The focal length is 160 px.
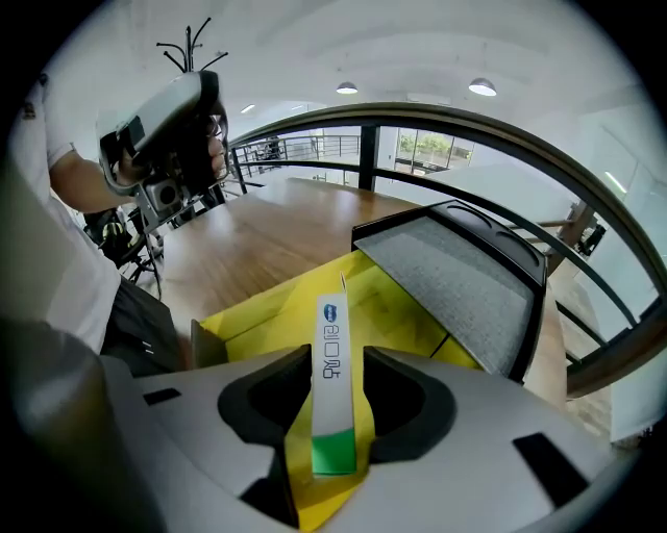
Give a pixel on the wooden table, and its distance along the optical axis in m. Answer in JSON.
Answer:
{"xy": [261, 239], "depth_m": 0.339}

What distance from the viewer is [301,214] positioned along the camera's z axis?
407mm

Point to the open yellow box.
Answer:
(401, 308)

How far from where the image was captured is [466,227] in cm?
20.0

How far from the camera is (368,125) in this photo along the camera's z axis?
43.2cm

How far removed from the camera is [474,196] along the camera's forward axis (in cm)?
38.2

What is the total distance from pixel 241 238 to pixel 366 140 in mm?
550

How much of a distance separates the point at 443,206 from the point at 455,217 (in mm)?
35

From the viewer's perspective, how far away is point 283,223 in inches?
15.02

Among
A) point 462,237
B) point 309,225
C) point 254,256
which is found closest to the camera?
point 462,237

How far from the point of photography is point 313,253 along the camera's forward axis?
0.298m

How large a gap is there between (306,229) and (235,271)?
0.179 metres

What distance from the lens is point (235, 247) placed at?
0.328 meters

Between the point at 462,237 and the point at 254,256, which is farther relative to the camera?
the point at 254,256

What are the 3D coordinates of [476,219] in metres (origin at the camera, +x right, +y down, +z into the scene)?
(0.250, -0.090, 0.219)

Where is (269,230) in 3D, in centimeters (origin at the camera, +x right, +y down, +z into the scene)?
(-16.5, -9.6, 36.5)

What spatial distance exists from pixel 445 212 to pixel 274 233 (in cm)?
35.4

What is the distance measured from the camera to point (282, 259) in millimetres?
290
